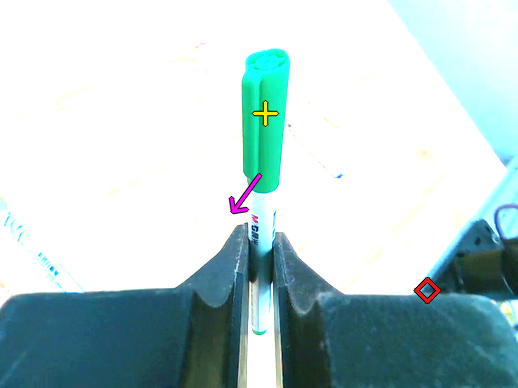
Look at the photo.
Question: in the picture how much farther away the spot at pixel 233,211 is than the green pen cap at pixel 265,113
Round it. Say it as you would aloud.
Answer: Twenty-three centimetres

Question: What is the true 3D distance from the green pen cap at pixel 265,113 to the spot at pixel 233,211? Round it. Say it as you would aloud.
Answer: Twenty-three centimetres

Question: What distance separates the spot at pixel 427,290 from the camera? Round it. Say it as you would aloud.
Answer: Thirty-eight centimetres

